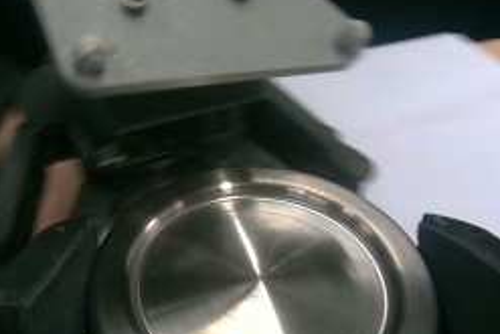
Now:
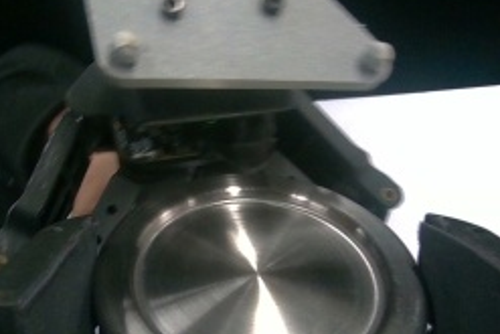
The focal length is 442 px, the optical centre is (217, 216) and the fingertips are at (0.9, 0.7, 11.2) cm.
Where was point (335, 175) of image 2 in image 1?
[308, 157]
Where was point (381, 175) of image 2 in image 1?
[349, 149]
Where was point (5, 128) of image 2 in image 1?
out of view
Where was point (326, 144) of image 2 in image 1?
[298, 128]
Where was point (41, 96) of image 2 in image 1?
out of view
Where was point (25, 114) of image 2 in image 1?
out of view
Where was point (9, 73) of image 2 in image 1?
out of view
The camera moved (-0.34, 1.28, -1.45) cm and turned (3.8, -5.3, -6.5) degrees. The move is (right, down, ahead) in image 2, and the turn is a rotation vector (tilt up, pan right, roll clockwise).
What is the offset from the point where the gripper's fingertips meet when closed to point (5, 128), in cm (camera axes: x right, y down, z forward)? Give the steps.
Match in image 1: out of view, so can't triangulate
Depth by eye ~ 24.1 cm
Right of the camera = (x - centre x) * depth / focal length = (5 - 217) * 24.1 / 442 = -11.6 cm
Down from the camera = (y - centre y) * depth / focal length = (128 - 216) * 24.1 / 442 = -4.8 cm
Offset = (right, down, depth) - fingertips = (-11.6, -4.8, 24.1) - (0.9, 0.7, 11.2) = (-12.5, -5.5, 12.9) cm
Would the fingertips close on that exact spot? no
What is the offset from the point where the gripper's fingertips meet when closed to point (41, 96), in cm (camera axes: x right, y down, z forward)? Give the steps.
Match in image 1: out of view, so can't triangulate
Depth by eye ~ 23.6 cm
Right of the camera = (x - centre x) * depth / focal length = (41 - 217) * 23.6 / 442 = -9.4 cm
Down from the camera = (y - centre y) * depth / focal length = (96 - 216) * 23.6 / 442 = -6.4 cm
Offset = (right, down, depth) - fingertips = (-9.4, -6.4, 23.6) - (0.9, 0.7, 11.2) = (-10.3, -7.1, 12.4) cm
Would the fingertips close on that exact spot? no
